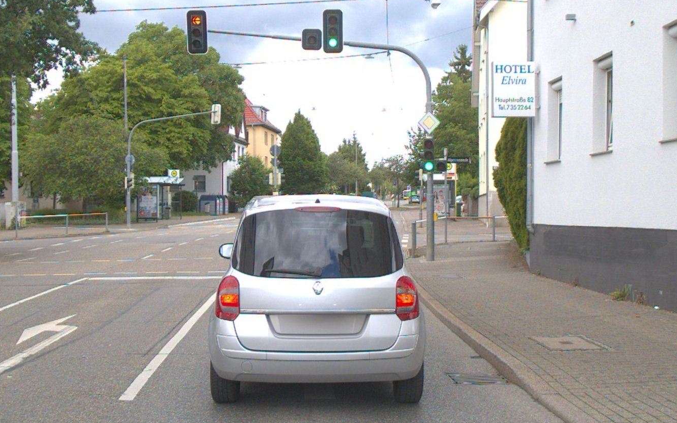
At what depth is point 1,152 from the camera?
2223 inches

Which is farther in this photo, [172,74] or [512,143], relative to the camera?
[172,74]

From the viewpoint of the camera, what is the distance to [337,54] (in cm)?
2077

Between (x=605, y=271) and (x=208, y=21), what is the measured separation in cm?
1218

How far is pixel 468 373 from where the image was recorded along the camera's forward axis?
7.61 m

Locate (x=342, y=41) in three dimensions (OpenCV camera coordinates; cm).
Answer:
(10, -411, 2075)

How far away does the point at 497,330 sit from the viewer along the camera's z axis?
9.32 meters

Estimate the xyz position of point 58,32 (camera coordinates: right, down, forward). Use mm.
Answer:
(-9030, -5486, 26314)

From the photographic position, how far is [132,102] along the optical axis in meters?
60.8

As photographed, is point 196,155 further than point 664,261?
Yes

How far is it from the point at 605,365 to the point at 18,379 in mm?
5178

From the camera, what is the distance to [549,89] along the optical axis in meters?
15.4

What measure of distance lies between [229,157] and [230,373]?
69.2 metres

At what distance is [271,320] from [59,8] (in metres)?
21.0

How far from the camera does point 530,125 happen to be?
638 inches

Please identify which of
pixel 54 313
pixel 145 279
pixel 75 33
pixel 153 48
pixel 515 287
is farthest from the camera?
pixel 153 48

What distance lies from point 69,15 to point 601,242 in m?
22.9

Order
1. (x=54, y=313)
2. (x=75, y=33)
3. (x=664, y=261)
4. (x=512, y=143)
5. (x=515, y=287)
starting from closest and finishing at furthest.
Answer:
(x=664, y=261), (x=54, y=313), (x=515, y=287), (x=512, y=143), (x=75, y=33)

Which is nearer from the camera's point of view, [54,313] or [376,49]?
[54,313]

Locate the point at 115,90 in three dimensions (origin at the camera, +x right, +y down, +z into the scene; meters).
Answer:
(-17.31, -8.93, 63.54)

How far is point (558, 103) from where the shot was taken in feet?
50.2

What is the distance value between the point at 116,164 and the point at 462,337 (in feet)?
137

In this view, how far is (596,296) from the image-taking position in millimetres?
12244
